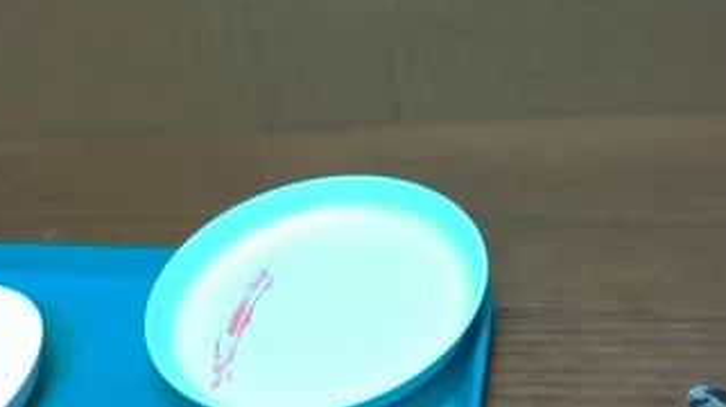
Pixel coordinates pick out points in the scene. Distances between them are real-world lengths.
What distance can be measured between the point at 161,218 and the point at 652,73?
39.7cm

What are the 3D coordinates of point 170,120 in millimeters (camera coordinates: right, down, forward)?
(-192, -82, 718)

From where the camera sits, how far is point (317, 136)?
650 millimetres

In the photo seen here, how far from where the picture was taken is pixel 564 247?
0.450 m

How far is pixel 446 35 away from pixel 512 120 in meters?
0.090

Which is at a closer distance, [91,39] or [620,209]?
[620,209]

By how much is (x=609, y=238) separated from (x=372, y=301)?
15.3cm

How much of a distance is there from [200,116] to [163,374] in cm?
38.8

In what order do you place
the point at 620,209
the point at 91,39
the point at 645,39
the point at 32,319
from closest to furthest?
the point at 32,319
the point at 620,209
the point at 645,39
the point at 91,39

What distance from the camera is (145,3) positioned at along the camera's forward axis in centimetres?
66.0

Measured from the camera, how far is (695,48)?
1.851ft

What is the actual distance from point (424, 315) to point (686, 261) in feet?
0.509

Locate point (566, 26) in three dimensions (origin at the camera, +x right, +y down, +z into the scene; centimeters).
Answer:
(15.9, -14.0, 57.9)

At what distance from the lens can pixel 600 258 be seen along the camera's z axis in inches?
17.17

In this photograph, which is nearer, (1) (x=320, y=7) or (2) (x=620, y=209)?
(2) (x=620, y=209)

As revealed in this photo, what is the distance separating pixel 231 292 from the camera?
42.7cm

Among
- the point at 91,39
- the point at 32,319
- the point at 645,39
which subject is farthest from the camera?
the point at 91,39

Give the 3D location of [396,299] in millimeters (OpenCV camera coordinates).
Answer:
(18, 52, 404)

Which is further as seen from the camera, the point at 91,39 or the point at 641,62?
the point at 91,39

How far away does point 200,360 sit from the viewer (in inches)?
15.13

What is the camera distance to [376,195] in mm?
461

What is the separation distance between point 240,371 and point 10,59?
52.0cm

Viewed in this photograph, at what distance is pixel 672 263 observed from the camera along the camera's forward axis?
0.422 m
